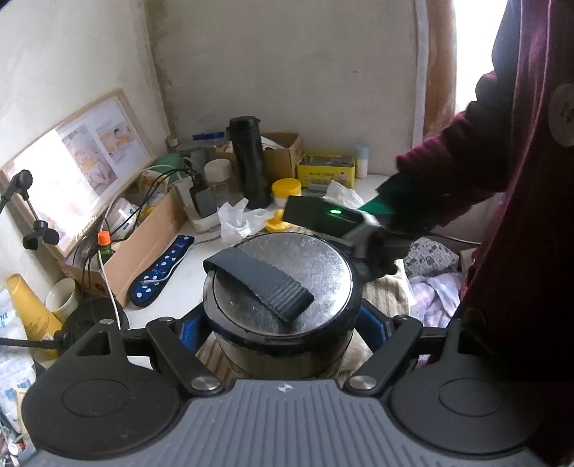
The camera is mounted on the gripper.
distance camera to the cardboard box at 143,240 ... 0.471 m
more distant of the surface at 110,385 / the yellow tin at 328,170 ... The yellow tin at 328,170
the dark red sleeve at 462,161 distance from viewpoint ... 0.260 m
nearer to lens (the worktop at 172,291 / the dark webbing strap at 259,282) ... The dark webbing strap
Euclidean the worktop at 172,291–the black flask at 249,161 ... 0.304 m
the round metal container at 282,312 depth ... 0.098 m
